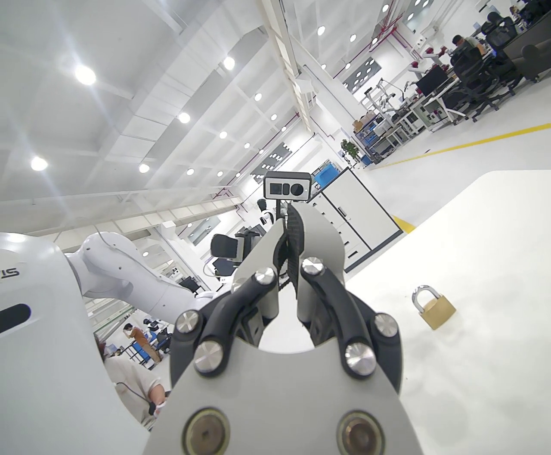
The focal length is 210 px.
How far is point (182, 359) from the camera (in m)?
0.069
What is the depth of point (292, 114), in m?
6.873
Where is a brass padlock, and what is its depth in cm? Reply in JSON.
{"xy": [433, 308], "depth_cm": 27.8}
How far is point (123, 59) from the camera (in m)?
2.750
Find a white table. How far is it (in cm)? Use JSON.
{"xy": [495, 242], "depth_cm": 31.2}
